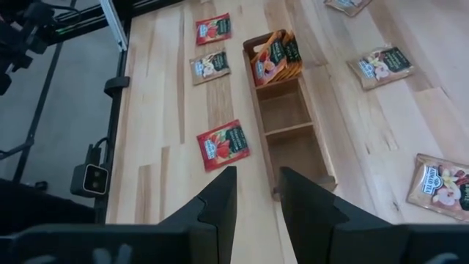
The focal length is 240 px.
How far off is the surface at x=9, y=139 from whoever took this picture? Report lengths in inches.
73.7
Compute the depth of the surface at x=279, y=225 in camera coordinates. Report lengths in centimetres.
31.4
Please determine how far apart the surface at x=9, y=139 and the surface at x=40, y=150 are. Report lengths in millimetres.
390
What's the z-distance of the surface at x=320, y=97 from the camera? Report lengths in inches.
14.7
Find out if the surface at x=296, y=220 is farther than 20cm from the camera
no
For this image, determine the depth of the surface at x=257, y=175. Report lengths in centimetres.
34.9
